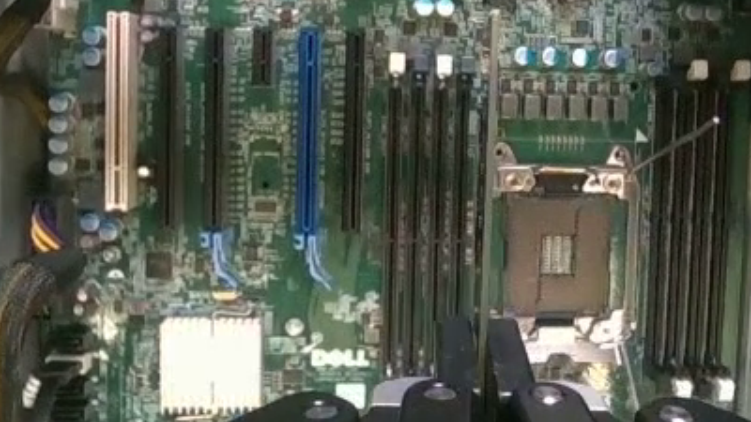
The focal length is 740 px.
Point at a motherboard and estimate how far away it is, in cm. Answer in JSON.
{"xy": [325, 145], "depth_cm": 33.9}
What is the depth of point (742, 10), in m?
0.348
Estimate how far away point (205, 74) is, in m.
0.332
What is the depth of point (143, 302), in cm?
33.7
